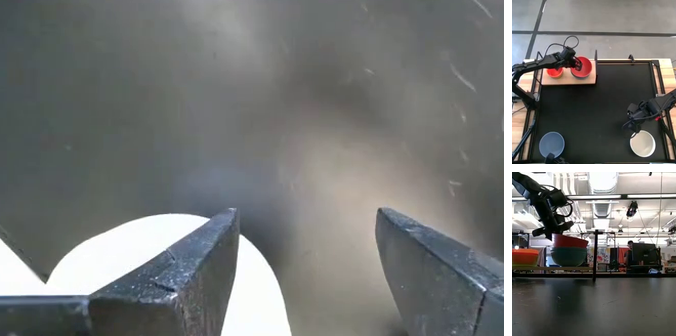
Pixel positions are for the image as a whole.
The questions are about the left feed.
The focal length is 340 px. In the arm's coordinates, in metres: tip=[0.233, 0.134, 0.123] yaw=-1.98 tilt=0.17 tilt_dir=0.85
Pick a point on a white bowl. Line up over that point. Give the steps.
White bowl: at (140, 245)
Going straight down, the gripper lands at: (330, 141)
Error right in the image ≈ -0.113 m
Error up in the image ≈ -0.058 m
Image right, in the arm's axes = (cos(yaw), sin(yaw)) = (cos(-1.98), sin(-1.98)) = (-0.398, -0.917)
Image up, in the arm's axes = (-sin(yaw), cos(yaw)) = (0.917, -0.398)
Move = error right · image right + error up · image up = -0.113 · (-0.398, -0.917) + (-0.058) · (0.917, -0.398) = (-0.008, 0.127) m
Target = tip + move = (0.233, 0.134) + (-0.008, 0.127) = (0.225, 0.261) m
Length of the move = √((-0.008)² + 0.127²) = 0.127 m
Lined up already (within 0.02 m)? 0.127 ≥ 0.02, so no
